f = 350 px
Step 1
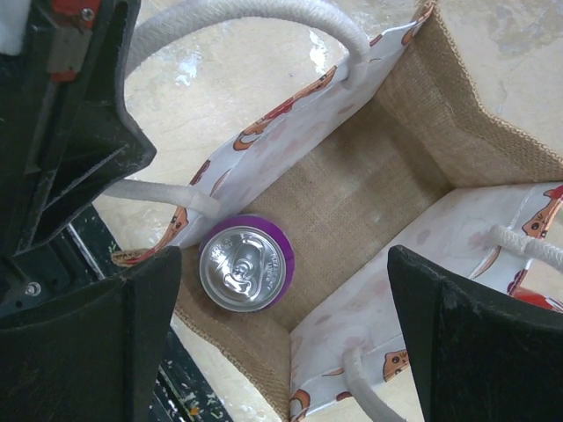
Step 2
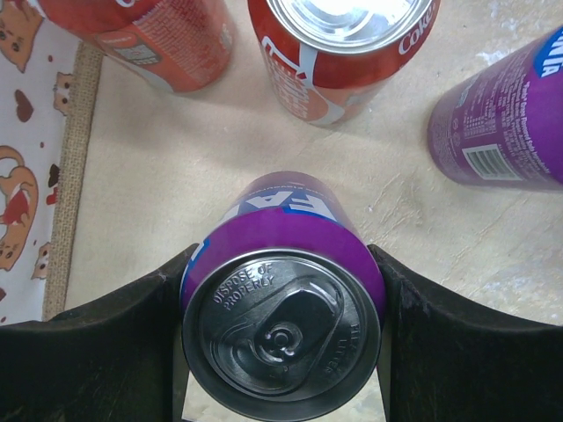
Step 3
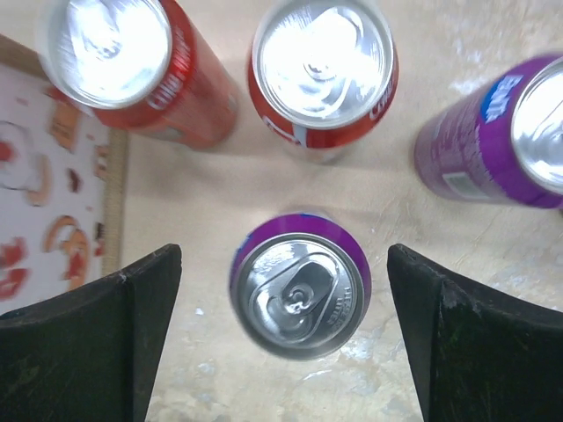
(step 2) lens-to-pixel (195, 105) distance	218 millimeters
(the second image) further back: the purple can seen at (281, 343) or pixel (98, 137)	pixel (98, 137)
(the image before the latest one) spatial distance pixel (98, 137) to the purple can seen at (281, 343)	197 millimeters
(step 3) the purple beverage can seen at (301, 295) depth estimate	141 millimeters
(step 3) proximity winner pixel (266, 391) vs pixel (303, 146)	pixel (303, 146)
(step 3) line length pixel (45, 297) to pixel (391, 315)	223 millimeters
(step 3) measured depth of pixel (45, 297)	188 millimeters
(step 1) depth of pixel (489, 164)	221 millimeters
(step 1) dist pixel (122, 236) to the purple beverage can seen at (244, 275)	179 millimeters
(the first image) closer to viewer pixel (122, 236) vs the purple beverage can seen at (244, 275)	the purple beverage can seen at (244, 275)
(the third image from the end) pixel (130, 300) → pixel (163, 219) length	242 millimeters
